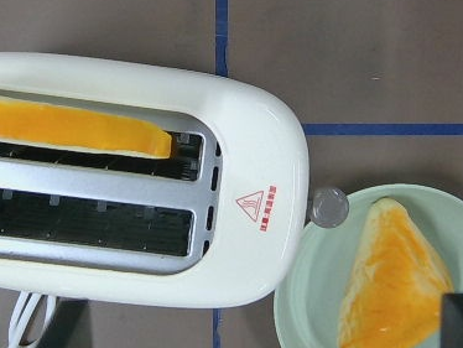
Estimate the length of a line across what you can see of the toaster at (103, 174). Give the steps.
Real size: about 13.0 cm
Endpoints: (91, 298), (115, 60)
Size in pixels = sqrt((115 - 91)^2 + (298 - 60)^2) = 239 px
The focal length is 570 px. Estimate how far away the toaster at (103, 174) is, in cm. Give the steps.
Depth = focal length * real size / size in pixels = 570 * 13.0 / 239 = 31.0 cm
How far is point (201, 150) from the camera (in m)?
0.314
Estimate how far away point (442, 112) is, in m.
0.477
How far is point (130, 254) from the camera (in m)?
0.312
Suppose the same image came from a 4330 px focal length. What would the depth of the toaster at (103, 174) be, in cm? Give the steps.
Depth = focal length * real size / size in pixels = 4330 * 13.0 / 239 = 235.5 cm
